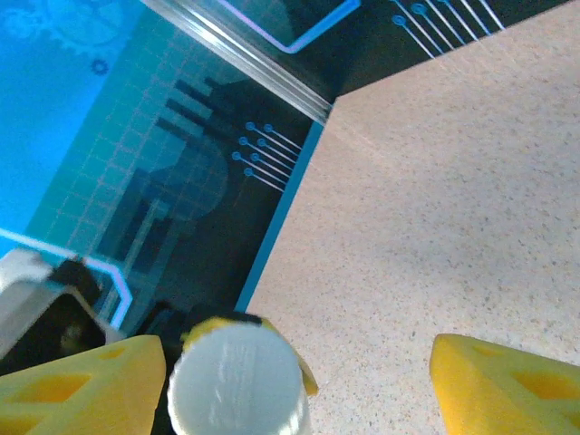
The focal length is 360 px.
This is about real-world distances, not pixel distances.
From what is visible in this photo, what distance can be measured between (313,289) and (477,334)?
10.72 inches

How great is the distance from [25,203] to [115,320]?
0.26 metres

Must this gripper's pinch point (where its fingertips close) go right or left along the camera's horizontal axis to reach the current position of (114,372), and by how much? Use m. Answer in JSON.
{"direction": "left", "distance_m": 0.037}

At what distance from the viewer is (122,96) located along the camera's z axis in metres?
0.65

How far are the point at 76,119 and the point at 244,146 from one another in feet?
1.03

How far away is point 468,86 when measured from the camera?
46.6 centimetres

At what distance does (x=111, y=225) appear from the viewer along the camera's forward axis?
65.4cm

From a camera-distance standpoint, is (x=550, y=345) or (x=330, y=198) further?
(x=330, y=198)

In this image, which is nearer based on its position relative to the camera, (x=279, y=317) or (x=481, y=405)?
(x=481, y=405)

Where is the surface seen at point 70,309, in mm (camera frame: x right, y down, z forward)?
(-84, 33, 133)

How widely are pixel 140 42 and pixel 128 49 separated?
27 millimetres

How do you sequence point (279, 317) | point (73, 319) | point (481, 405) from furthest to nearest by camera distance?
point (279, 317), point (73, 319), point (481, 405)

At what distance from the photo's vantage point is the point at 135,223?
67.4cm

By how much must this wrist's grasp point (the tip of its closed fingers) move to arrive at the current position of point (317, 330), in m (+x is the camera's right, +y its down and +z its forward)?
(0.036, 0.121, 0.414)

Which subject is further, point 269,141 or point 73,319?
point 269,141

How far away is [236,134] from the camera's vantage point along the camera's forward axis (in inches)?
29.89

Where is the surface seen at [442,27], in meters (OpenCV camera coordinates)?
(0.213, -0.272, 0.494)

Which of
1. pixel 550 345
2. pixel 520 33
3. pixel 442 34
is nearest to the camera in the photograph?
pixel 550 345

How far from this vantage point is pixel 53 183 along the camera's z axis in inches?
23.90

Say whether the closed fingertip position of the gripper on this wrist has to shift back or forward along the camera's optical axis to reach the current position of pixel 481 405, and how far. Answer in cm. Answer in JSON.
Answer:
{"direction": "back", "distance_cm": 2.3}

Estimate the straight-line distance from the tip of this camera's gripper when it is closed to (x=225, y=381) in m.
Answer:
0.03

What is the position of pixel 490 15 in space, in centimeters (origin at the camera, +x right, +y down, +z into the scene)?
(25.5, -26.2, 44.8)

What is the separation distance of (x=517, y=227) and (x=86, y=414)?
372 mm

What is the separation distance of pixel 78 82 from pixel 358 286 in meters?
0.59

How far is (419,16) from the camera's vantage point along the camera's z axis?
1.626 ft

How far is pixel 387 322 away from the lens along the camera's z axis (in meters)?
0.41

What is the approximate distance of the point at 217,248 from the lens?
2.472 feet
